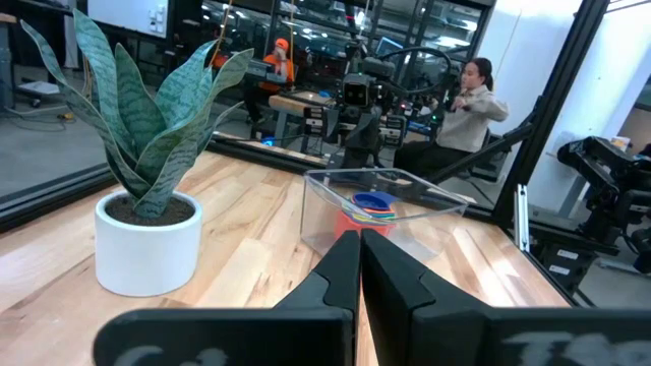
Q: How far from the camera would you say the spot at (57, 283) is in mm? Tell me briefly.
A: Somewhere near 300 mm.
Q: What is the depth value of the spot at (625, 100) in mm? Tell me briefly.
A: Close to 3162 mm.
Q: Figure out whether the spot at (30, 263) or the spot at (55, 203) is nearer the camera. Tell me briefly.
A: The closer one is the spot at (30, 263).
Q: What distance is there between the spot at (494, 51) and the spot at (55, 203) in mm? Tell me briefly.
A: Estimated: 4432 mm.
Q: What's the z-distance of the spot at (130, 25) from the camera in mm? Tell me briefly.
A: Around 3345 mm.
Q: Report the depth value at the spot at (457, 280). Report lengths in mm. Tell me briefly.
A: The depth is 479 mm.
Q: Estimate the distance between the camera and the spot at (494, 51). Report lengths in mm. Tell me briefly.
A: It's roughly 3838 mm from the lens.
